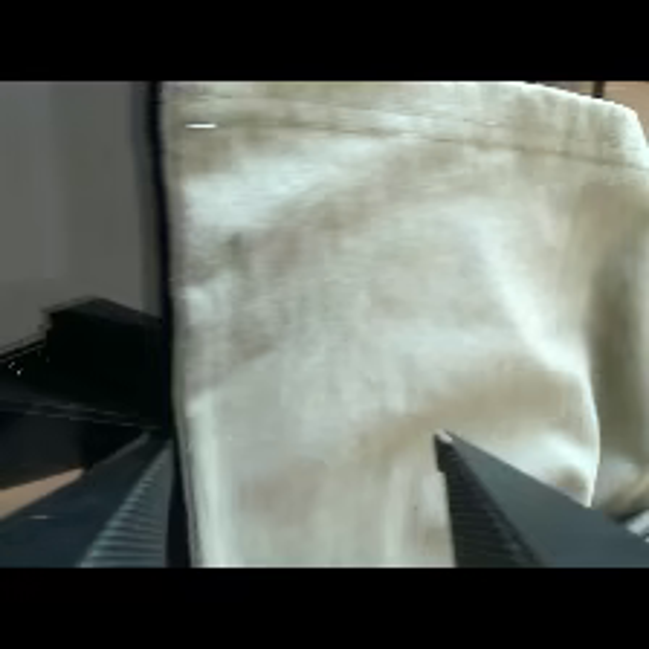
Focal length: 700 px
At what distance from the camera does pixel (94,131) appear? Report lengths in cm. 13.9 cm
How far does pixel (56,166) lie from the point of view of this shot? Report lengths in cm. 13.5 cm
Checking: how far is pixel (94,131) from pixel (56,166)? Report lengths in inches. 0.4 in
